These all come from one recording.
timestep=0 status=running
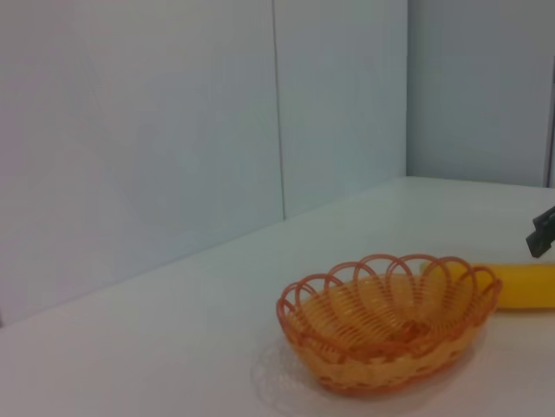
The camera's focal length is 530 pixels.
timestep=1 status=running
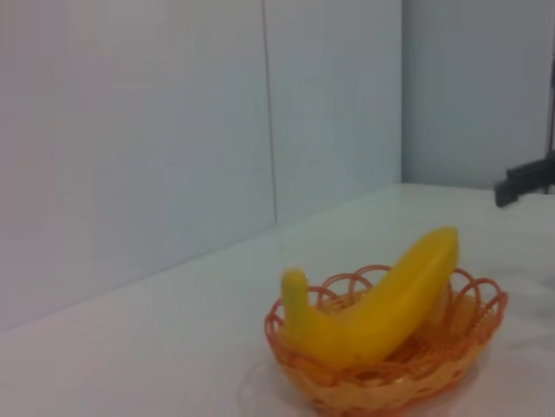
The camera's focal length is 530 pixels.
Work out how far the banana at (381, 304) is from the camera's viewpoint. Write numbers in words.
Three hundred thirty-six millimetres
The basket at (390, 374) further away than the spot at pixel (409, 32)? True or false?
False
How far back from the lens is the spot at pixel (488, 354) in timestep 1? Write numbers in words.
Three hundred seventy-two millimetres
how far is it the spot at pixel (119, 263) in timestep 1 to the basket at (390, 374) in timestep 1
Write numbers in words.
Three hundred twenty-three millimetres
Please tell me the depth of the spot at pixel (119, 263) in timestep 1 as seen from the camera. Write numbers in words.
Five hundred twenty-three millimetres
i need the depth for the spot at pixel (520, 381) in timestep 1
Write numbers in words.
Three hundred thirty-eight millimetres
